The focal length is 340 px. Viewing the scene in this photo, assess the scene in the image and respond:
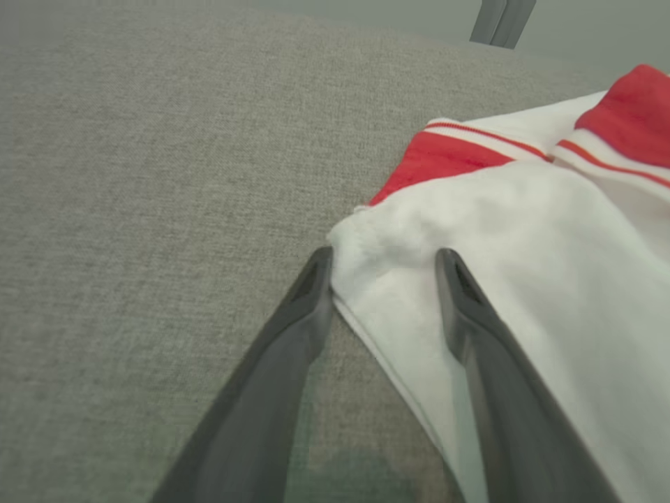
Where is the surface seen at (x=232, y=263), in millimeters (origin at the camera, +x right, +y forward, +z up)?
(-32, 112, -3)

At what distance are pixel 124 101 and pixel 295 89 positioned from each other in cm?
7.4

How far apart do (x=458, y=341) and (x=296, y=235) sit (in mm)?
63

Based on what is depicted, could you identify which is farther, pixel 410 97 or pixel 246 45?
pixel 246 45

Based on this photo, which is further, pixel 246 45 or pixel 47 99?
pixel 246 45

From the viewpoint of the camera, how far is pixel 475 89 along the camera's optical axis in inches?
7.04

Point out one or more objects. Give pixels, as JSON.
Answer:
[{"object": "garment", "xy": [592, 279]}]

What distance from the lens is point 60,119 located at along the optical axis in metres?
0.146

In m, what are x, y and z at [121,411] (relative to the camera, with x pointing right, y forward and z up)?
(-0.053, 0.090, -0.040)

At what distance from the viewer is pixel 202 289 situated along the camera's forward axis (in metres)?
0.107

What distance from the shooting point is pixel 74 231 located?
117 mm

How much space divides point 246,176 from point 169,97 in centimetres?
6.2

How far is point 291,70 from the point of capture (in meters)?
0.176

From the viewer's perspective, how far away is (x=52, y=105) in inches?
5.95

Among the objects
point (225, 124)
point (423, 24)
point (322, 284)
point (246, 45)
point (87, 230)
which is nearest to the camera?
point (322, 284)

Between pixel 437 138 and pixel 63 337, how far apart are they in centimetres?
14.0

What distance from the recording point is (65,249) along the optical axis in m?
0.113

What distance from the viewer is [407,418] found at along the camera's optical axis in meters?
0.090
